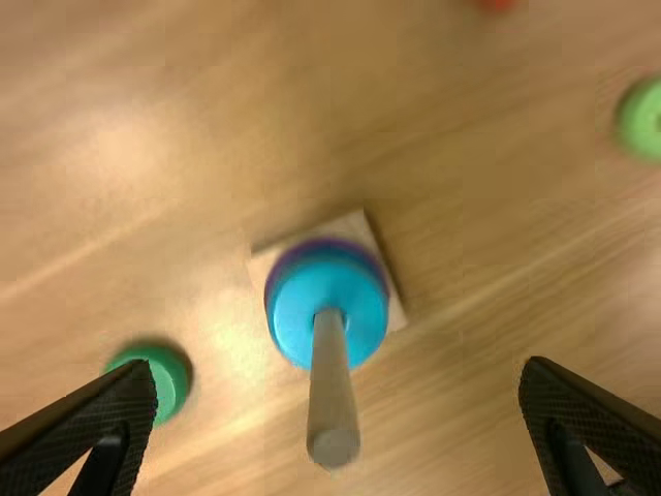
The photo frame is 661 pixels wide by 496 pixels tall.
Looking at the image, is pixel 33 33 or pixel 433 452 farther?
pixel 433 452

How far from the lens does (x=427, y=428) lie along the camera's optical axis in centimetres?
30.2

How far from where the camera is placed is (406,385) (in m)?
0.297

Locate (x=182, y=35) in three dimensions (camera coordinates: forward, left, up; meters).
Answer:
(0.260, 0.099, 0.137)

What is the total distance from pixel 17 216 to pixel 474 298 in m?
0.322

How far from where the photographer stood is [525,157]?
0.916 feet

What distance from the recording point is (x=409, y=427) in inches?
11.87

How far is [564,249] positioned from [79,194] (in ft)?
1.117

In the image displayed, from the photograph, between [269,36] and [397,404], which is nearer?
[269,36]

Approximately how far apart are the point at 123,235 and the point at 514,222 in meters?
0.272

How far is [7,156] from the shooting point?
0.265 metres

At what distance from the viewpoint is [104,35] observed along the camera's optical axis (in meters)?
0.258

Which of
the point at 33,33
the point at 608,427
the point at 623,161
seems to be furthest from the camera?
the point at 623,161

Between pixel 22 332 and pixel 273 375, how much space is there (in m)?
0.179

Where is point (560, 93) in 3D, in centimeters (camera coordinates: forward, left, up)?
(27.5, -15.5, 10.5)

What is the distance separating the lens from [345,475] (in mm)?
304

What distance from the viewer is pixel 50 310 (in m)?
0.280

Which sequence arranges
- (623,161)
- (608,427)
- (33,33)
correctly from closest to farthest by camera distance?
(608,427)
(33,33)
(623,161)

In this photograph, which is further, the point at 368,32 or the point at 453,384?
the point at 453,384

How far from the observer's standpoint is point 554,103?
0.275 meters

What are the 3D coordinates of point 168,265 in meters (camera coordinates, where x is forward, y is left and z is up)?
(0.279, 0.114, -0.013)

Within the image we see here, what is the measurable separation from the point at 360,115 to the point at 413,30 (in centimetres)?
6.5

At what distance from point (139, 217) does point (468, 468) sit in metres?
0.305
